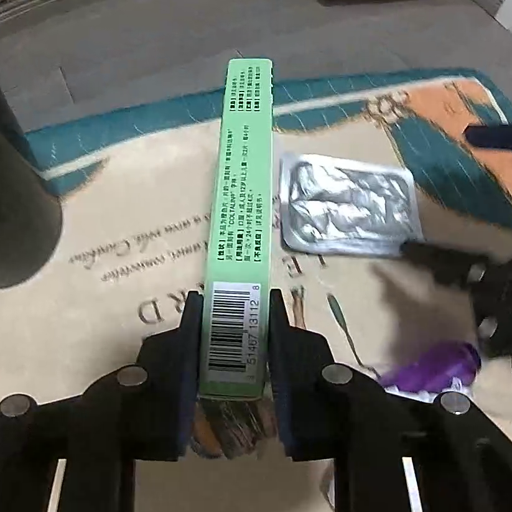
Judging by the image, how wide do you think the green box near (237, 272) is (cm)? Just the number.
1.8

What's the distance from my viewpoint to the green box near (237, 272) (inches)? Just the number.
4.4

